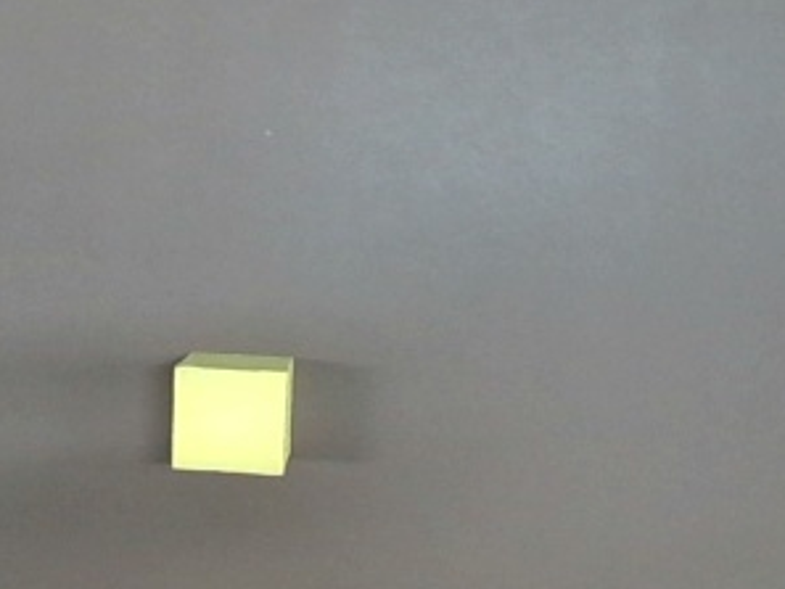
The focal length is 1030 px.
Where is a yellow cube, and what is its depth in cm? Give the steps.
Pixel: (231, 394)
Opposite edges: (176, 410), (289, 416)
Apparent size = sqrt((289 - 176)^2 + (416 - 410)^2) = 113 px
Real size: about 6.4 cm
Depth = focal length * real size / apparent size = 1030 * 6.4 / 113 = 58.3 cm
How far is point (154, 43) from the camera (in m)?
0.614
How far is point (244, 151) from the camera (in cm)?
61.8
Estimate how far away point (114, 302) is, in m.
0.625
